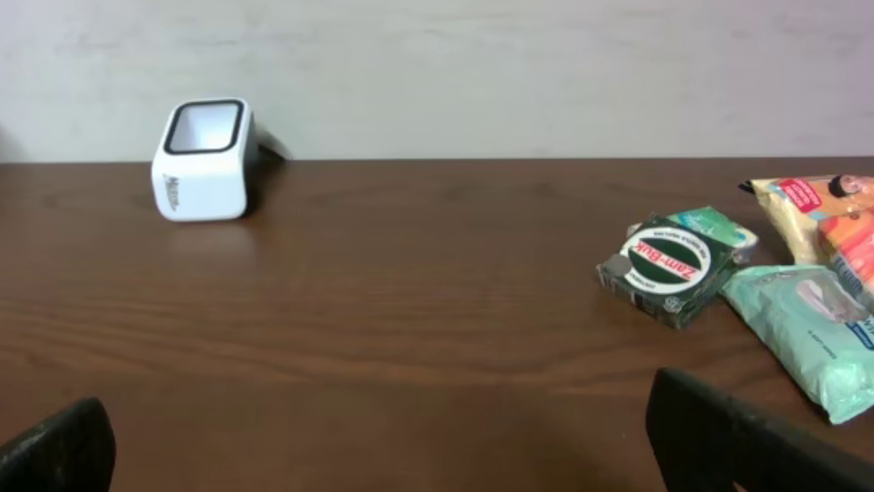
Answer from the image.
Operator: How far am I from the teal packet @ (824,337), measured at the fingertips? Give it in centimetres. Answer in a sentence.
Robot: The distance separating the teal packet @ (824,337) from the fingertips is 32.1cm.
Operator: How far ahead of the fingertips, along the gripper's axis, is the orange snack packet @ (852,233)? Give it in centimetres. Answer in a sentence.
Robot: The approach depth from the fingertips to the orange snack packet @ (852,233) is about 23.6cm.
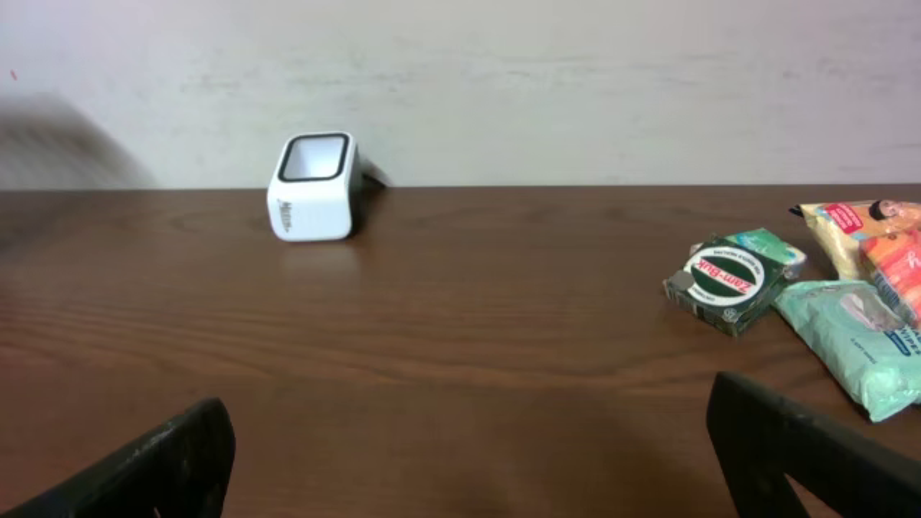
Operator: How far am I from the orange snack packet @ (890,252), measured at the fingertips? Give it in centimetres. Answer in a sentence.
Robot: The distance separating the orange snack packet @ (890,252) from the fingertips is 39.7cm.
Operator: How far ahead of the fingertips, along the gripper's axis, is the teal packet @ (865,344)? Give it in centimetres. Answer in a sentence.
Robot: The approach depth from the fingertips to the teal packet @ (865,344) is about 17.0cm.
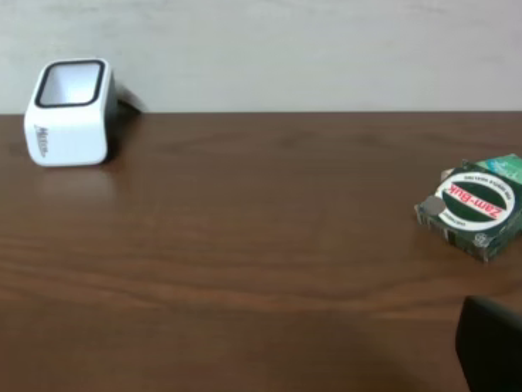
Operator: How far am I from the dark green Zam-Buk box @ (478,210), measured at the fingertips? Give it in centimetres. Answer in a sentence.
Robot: The distance separating the dark green Zam-Buk box @ (478,210) from the fingertips is 32.9cm.
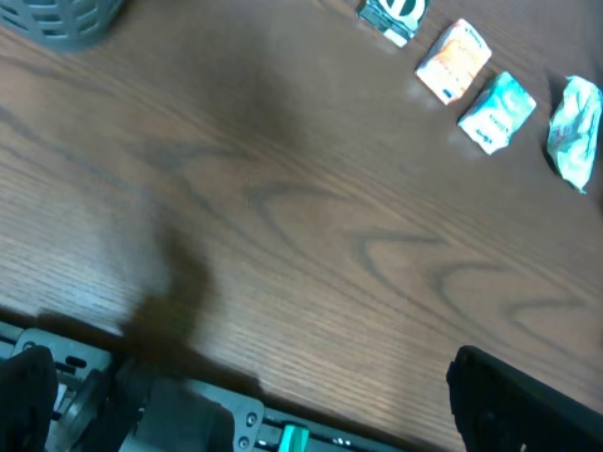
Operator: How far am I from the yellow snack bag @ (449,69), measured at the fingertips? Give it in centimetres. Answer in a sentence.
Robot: The distance separating the yellow snack bag @ (449,69) from the fingertips is 43.8cm.
